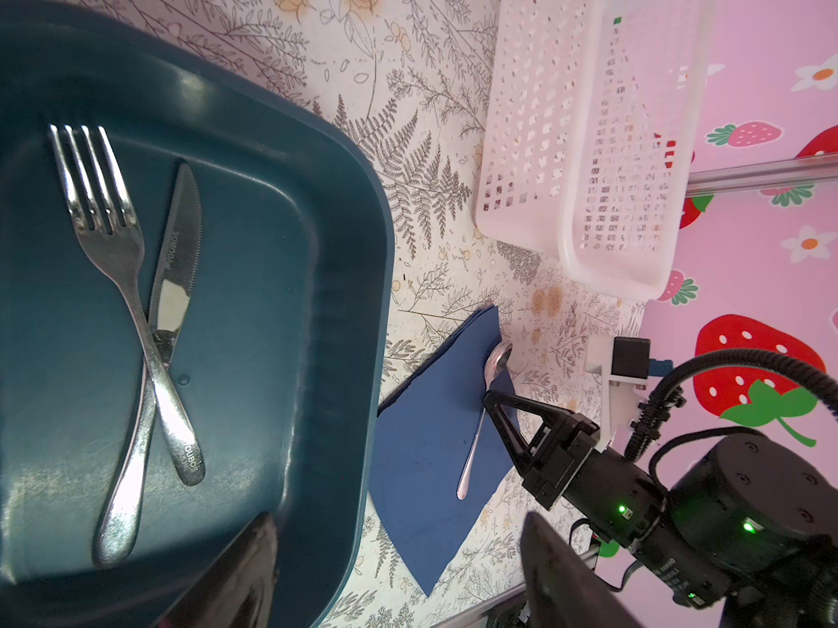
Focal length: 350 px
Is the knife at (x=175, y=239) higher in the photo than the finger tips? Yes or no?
Yes.
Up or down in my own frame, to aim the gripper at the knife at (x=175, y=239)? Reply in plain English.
In the end effector's frame, the vertical direction toward the knife at (x=175, y=239) is up.
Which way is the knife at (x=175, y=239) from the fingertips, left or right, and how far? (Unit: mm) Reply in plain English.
The side offset from the fingertips to the knife at (x=175, y=239) works out to 108 millimetres to the left.
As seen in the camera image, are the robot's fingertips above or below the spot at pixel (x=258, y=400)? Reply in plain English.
In the camera image, the robot's fingertips are below the spot at pixel (x=258, y=400).
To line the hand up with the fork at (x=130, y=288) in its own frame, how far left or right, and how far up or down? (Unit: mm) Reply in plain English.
The alignment correction needed for the fork at (x=130, y=288) in the gripper's frame is 124 millimetres to the left and 30 millimetres up.
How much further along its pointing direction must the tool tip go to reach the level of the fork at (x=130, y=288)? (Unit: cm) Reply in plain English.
In the pointing direction, the distance still to close between the jaws and the fork at (x=130, y=288) is 9 centimetres.
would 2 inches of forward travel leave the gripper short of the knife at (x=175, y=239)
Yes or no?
Yes
